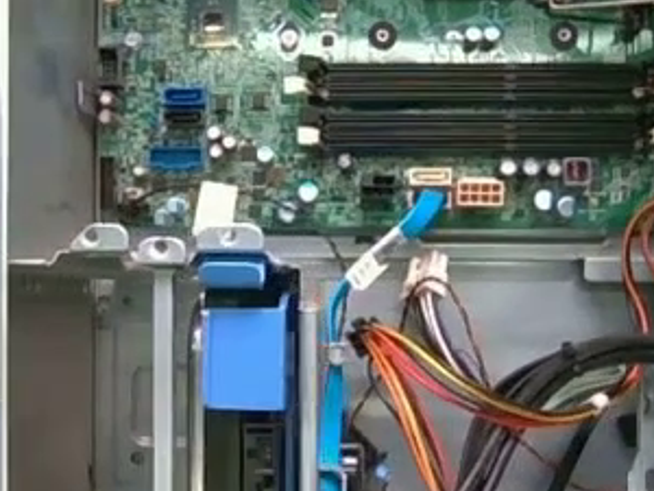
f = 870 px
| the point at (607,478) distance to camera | 15 inches |
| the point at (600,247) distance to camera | 15 inches |
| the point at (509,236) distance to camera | 14 inches |
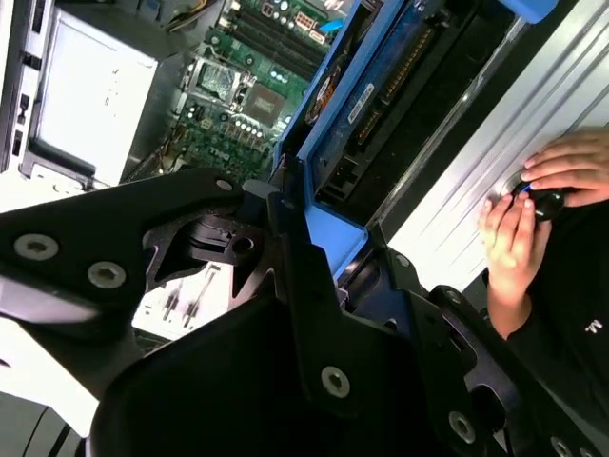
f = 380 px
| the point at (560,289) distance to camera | 25 inches |
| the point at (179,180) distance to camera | 4 inches |
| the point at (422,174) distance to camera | 13 inches |
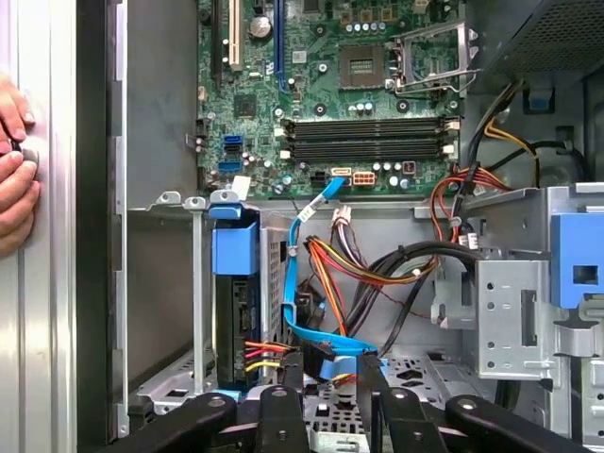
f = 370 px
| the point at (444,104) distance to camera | 13 inches |
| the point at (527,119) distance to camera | 13 inches |
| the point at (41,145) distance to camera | 16 inches |
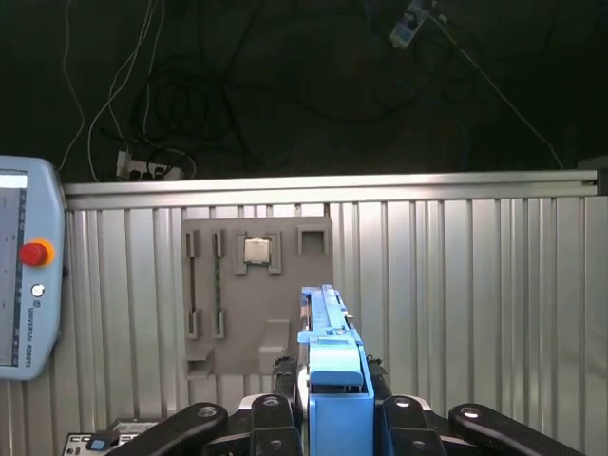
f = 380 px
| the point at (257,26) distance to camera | 51 inches |
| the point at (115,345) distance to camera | 21 inches |
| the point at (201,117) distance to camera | 53 inches |
